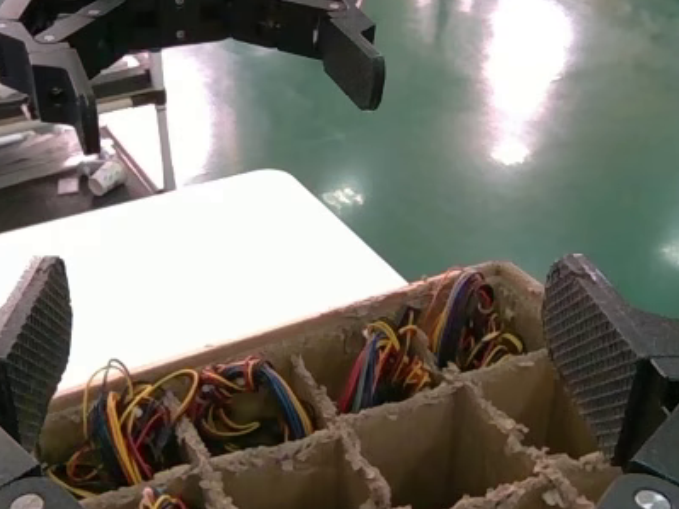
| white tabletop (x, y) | (176, 264) |
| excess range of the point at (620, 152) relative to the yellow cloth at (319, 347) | Not in view. |
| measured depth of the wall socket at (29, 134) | Not in view. |
